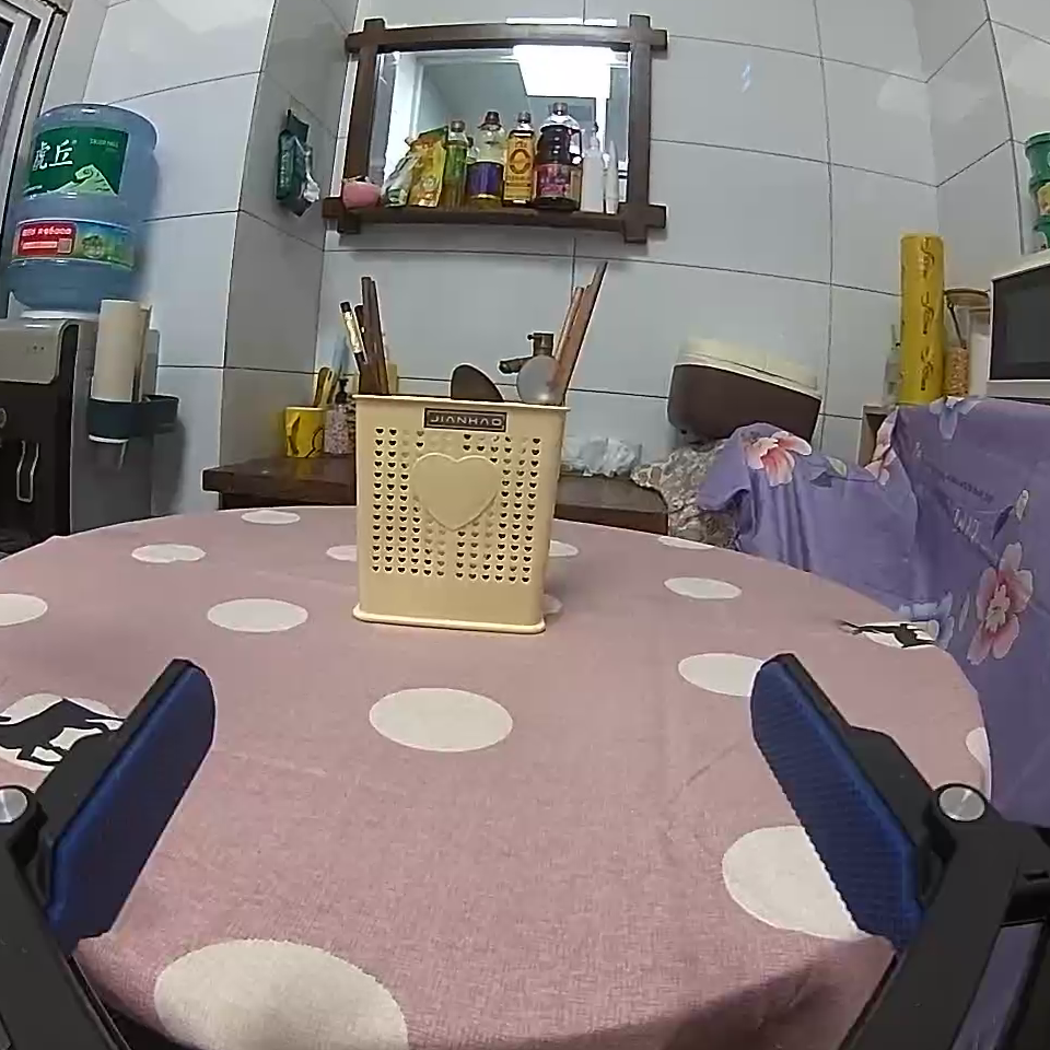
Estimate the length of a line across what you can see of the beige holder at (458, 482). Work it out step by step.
True span ~ 13.0 cm
Edges: (358, 509), (551, 520)
Span in the image = sqrt((551 - 358)**2 + (520 - 509)**2) = 193 px
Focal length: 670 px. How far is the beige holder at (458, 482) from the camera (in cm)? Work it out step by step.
Distance = focal length * true span / span in the image = 670 * 13.0 / 193 = 45.1 cm
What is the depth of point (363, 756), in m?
0.280
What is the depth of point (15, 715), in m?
0.253
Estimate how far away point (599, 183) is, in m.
1.347
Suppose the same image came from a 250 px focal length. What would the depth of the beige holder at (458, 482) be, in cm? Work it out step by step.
Distance = focal length * true span / span in the image = 250 * 13.0 / 193 = 16.8 cm
